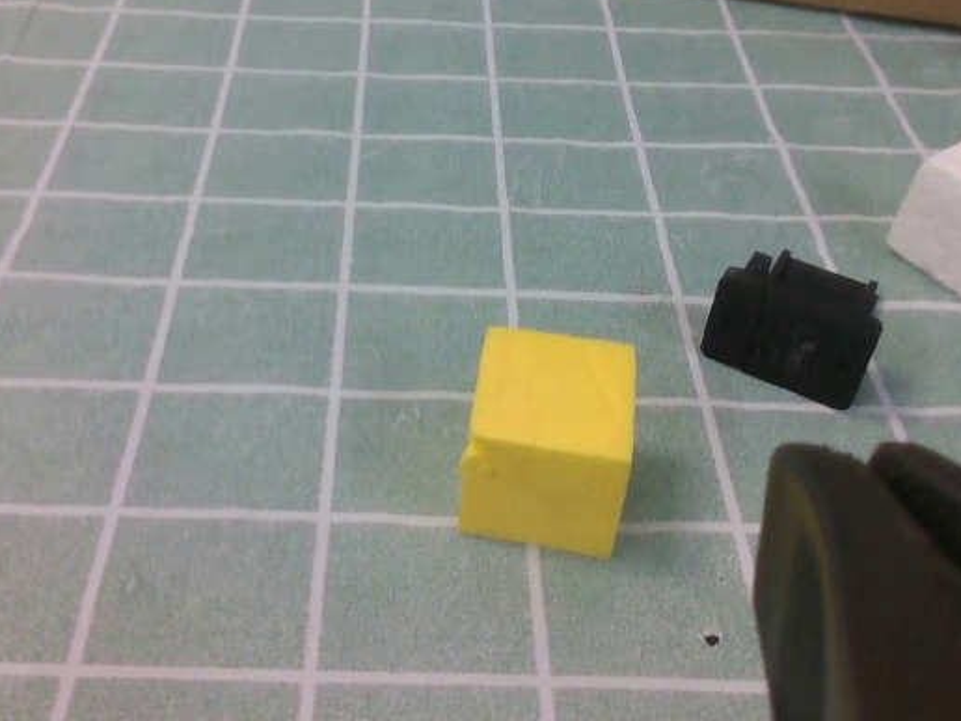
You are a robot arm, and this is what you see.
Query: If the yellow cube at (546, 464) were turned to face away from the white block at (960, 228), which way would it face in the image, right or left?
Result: Left.
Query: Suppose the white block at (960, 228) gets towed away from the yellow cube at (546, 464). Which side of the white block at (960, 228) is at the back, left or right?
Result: Left.
